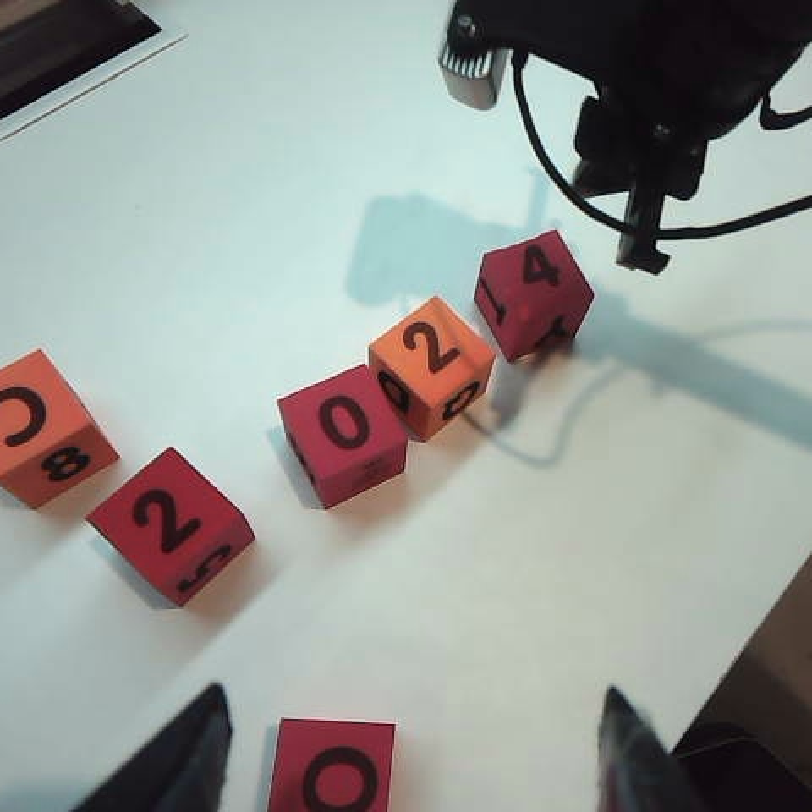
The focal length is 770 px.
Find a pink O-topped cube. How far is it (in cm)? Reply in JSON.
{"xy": [335, 770], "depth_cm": 33.3}
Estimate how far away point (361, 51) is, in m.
0.573
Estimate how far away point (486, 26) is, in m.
0.307
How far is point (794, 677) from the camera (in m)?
1.216
